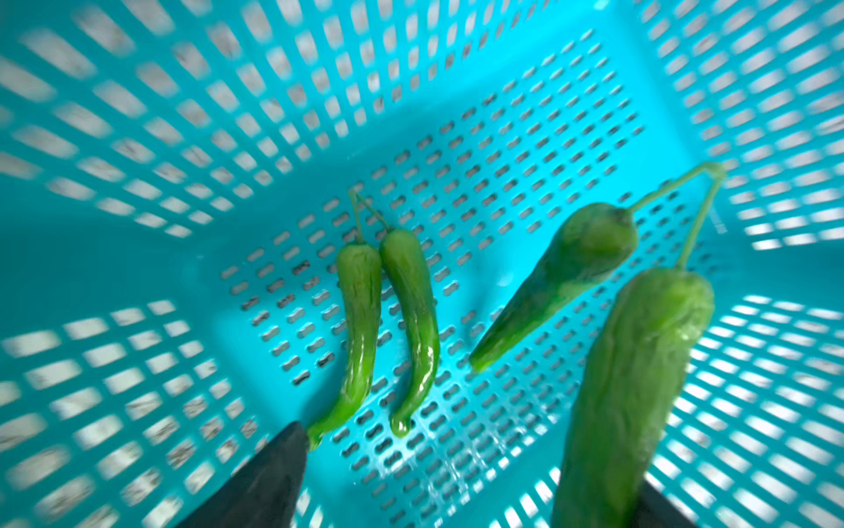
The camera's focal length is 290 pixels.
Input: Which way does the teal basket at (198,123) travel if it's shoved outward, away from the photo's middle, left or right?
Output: left
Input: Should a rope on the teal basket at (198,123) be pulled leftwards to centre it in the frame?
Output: no
